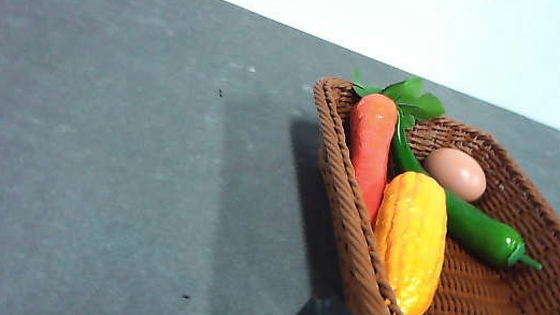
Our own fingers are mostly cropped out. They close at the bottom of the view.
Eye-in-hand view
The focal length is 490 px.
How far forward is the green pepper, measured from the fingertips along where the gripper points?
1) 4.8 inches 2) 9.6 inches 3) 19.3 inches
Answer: 2
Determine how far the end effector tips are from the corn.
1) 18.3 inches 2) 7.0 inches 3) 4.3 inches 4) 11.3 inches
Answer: 2
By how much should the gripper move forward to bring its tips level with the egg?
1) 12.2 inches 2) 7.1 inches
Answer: 1
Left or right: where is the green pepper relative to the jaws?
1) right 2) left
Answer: 1
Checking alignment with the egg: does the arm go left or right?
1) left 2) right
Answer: 2
